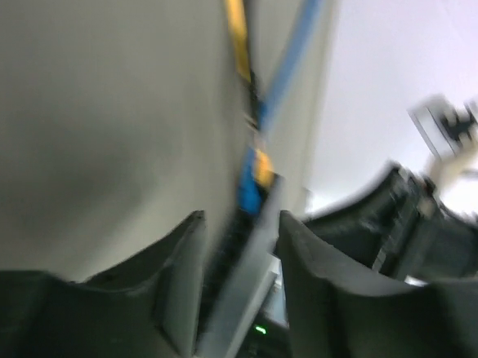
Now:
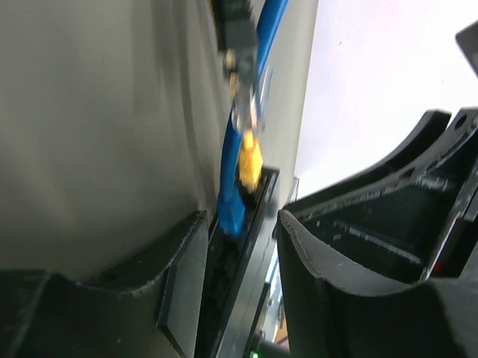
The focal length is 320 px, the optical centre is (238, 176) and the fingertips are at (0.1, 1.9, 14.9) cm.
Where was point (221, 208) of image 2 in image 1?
[238, 192]
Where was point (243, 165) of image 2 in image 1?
[254, 168]
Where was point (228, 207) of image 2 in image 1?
[244, 192]
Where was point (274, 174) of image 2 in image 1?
[281, 180]
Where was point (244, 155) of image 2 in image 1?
[256, 163]
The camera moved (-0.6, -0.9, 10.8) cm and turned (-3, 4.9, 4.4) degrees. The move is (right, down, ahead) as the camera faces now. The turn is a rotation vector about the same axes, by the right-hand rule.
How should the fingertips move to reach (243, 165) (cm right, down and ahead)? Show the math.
Match in image 1: (254, 168)
Lens distortion: too large to triangulate
Estimated depth: about 15.6 cm
Right of the camera = (x - centre x) * depth / focal length = (243 - 238) * 15.6 / 320 = 0.2 cm
Down from the camera = (y - centre y) * depth / focal length = (165 - 176) * 15.6 / 320 = -0.5 cm
Offset = (right, down, depth) - fingertips = (0.2, -0.5, 15.6) - (0.1, 1.9, 14.9) = (0.1, -2.4, 0.7) cm
Between the fingers? no
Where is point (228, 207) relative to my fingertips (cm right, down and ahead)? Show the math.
Match in image 1: (244, 192)
Lens distortion: too large to triangulate
Estimated depth: about 14.7 cm
Right of the camera = (x - centre x) * depth / focal length = (228 - 238) * 14.7 / 320 = -0.5 cm
Down from the camera = (y - centre y) * depth / focal length = (207 - 176) * 14.7 / 320 = 1.4 cm
Offset = (right, down, depth) - fingertips = (-0.5, 1.4, 14.7) - (0.1, 1.9, 14.9) = (-0.6, -0.5, -0.2) cm
Between the fingers? yes
